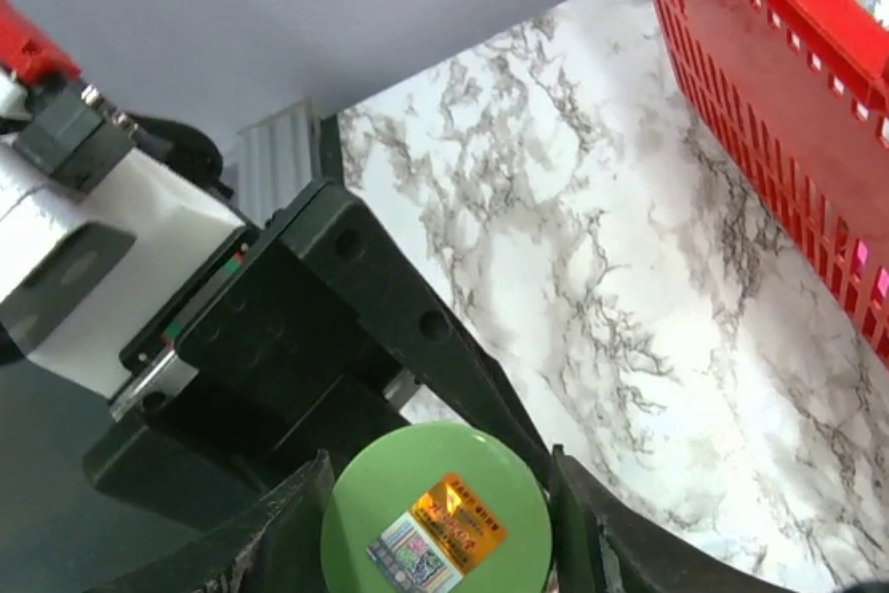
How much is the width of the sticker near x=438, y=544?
1.8 cm
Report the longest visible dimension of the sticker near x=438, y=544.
2.5 cm
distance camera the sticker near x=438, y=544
12.9 cm
